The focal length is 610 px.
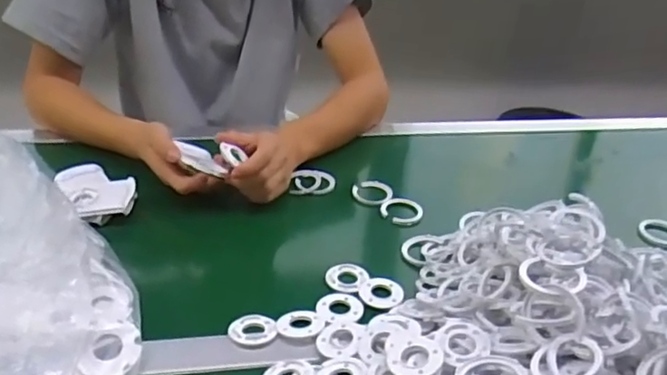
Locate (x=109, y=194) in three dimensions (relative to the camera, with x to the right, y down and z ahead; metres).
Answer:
(-0.257, 0.008, 0.699)

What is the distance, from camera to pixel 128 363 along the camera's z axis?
0.498m

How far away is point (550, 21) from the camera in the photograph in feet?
7.641

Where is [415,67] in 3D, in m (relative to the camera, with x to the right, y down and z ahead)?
(0.370, -0.542, 2.754)

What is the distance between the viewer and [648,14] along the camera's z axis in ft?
7.009

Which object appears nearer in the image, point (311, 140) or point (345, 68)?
point (311, 140)

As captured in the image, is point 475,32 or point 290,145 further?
point 475,32

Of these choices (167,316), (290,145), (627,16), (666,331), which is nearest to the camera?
(666,331)

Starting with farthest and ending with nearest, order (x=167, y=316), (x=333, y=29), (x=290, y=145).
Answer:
(x=167, y=316) → (x=333, y=29) → (x=290, y=145)

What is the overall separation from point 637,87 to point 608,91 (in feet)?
0.336

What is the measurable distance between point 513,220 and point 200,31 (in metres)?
0.565

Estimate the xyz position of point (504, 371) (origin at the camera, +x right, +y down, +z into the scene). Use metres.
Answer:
(0.129, 0.139, 0.459)

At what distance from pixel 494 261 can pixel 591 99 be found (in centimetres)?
208.0

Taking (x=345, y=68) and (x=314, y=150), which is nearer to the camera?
(x=314, y=150)

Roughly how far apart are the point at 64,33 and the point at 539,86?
2.099m

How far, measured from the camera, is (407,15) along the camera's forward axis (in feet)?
8.545

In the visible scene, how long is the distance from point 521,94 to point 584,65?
28.2 cm

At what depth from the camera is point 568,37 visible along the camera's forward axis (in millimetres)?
2334

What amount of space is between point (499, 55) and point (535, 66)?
14.9 centimetres

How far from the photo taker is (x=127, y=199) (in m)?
0.691

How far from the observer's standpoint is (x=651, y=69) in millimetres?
2220

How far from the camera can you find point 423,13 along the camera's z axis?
257.1 cm

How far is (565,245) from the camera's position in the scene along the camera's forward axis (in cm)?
52.6
